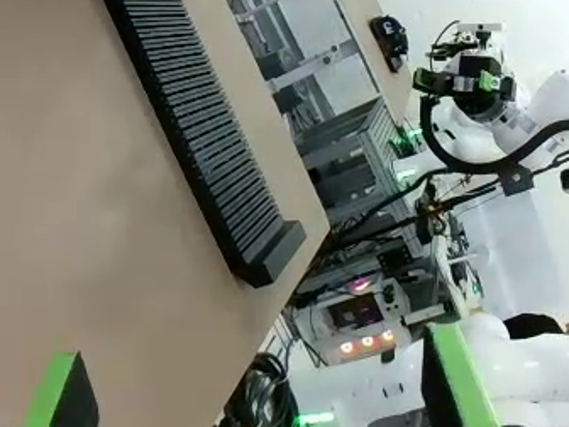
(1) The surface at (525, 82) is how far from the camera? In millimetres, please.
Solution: 4124mm
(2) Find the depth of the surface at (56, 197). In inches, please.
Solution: 21.2in
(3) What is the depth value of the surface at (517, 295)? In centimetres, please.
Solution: 260.9cm
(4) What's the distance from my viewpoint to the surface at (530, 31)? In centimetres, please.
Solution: 398.4cm
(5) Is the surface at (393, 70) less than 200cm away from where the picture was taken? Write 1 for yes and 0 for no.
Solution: 0
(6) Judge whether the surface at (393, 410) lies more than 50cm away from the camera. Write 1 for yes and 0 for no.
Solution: 1
